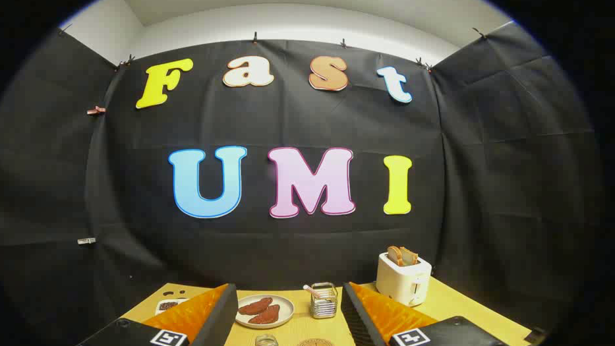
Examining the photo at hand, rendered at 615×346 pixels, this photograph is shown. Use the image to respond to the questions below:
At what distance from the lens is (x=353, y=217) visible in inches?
32.87

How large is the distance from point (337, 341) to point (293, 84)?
1067mm

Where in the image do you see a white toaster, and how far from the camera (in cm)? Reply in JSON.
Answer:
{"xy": [403, 274], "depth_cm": 50.5}

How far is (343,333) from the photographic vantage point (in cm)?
38.6

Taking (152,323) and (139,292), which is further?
(139,292)

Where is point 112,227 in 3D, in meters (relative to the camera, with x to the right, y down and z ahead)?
(-0.847, 0.232, 0.621)

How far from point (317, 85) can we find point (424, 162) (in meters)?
0.67

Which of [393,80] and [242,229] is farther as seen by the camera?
[393,80]

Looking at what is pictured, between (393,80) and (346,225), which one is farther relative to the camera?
(393,80)

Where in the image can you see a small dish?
(169,305)

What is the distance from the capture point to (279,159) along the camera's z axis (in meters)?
0.81

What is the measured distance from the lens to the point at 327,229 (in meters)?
0.80

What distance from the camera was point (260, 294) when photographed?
0.61m

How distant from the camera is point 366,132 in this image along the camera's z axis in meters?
0.93

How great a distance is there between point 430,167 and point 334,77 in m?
0.69

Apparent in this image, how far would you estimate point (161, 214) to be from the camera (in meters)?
0.68

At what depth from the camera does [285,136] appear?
2.748 ft

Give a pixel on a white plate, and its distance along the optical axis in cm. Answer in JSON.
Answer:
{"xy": [286, 312], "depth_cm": 51.9}

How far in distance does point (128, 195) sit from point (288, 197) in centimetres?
67.9

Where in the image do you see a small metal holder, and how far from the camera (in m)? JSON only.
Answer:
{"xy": [323, 300], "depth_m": 0.494}

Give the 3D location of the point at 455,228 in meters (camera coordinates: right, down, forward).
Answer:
(0.804, 0.305, 0.925)
